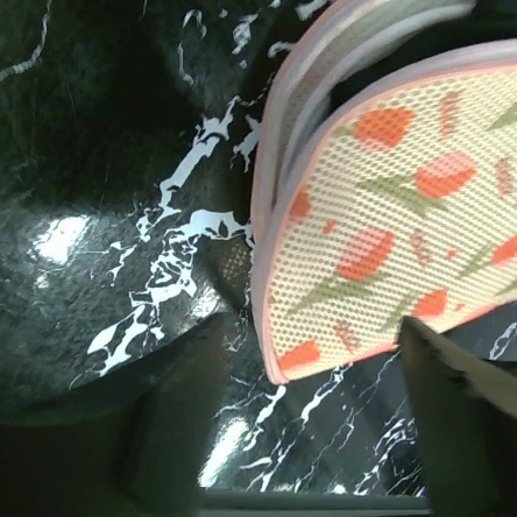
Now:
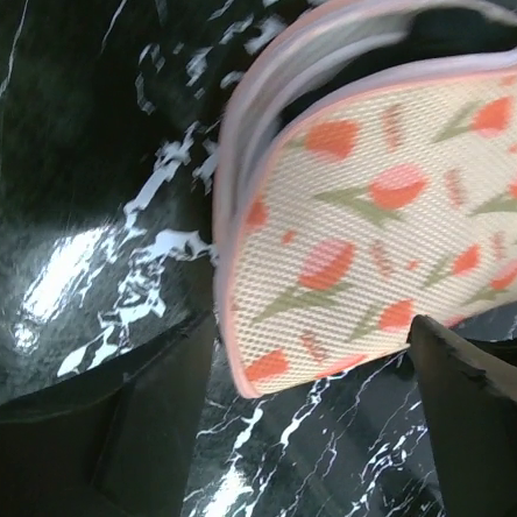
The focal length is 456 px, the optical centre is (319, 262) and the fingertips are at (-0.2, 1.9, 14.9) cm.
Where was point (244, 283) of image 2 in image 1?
[282, 276]
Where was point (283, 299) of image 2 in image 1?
[319, 290]
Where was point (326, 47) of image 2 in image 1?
[386, 18]
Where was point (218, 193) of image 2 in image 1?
[258, 175]
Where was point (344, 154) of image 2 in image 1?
[393, 141]
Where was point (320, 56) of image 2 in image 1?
[379, 29]
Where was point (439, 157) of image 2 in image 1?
[490, 146]
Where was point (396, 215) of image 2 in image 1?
[439, 204]
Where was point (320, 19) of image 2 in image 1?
out of view
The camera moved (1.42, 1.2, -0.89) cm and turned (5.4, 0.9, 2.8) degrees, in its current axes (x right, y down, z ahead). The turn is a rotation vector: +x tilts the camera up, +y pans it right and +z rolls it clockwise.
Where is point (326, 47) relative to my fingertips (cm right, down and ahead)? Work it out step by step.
In image 1: (386, 18)
Lens distortion: small
Corrected for the turn = (386, 18) rotated by (-5.4, -0.9, -2.8) degrees = (365, 69)
Parallax in x = 365 - 326 = 39 px
Pixels from centre = 365 - 319 = 46 px
Depth = (focal length * move right - pixels from centre * move ahead) / parallax = (456 * 1.42 - 46 * (-0.89)) / 39 = (647.52 - (-40.94)) / 39 = 688.46 / 39 = 17.7 cm
Right of the camera ≈ 0.3 cm
Down from the camera ≈ -8.5 cm
Offset = (right, down, depth) - fingertips = (0.3, -8.5, 17.7) - (-0.2, 1.9, 14.9) = (0.5, -10.4, 2.8) cm
Between the fingers? no
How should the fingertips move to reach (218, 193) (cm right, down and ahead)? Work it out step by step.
In image 1: (258, 175)
Lens distortion: small
Corrected for the turn = (258, 175) rotated by (-5.4, -0.9, -2.8) degrees = (248, 222)
Parallax in x = 248 - 218 = 30 px
Pixels from centre = 248 - 319 = -71 px
Depth = (focal length * move right - pixels from centre * move ahead) / parallax = (456 * 1.42 - (-71) * (-0.89)) / 30 = (647.52 - 63.19) / 30 = 584.33 / 30 = 19.5 cm
Right of the camera = (x - centre x) * depth / focal length = (218 - 319) * 19.5 / 456 = -4.3 cm
Down from the camera = (y - centre y) * depth / focal length = (193 - 262) * 19.5 / 456 = -3.0 cm
Offset = (right, down, depth) - fingertips = (-4.3, -3.0, 19.5) - (-0.2, 1.9, 14.9) = (-4.1, -4.9, 4.6) cm
Between the fingers? no
